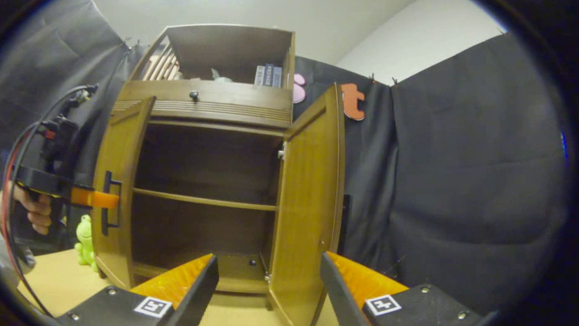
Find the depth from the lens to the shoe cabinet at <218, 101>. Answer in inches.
20.5 inches
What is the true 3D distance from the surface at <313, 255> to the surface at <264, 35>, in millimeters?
950 millimeters
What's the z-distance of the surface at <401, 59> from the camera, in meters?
1.287 meters
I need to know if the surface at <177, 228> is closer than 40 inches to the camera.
Yes
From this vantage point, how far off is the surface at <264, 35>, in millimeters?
726 millimeters
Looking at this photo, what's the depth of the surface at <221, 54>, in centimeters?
85.3 centimeters
